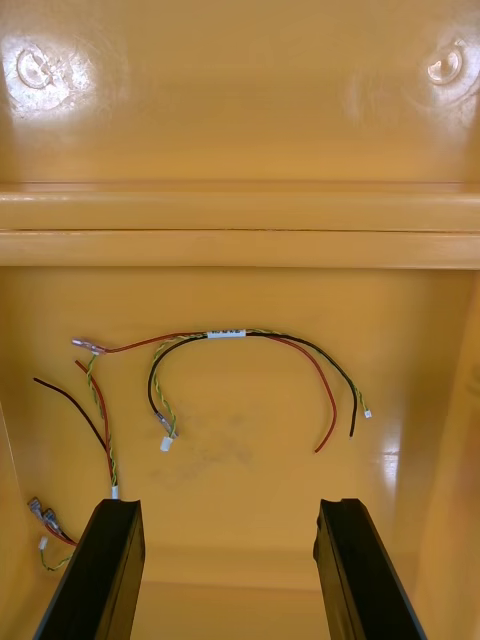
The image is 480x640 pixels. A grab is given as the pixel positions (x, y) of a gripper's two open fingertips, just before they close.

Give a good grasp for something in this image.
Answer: [[142, 437], [197, 435]]

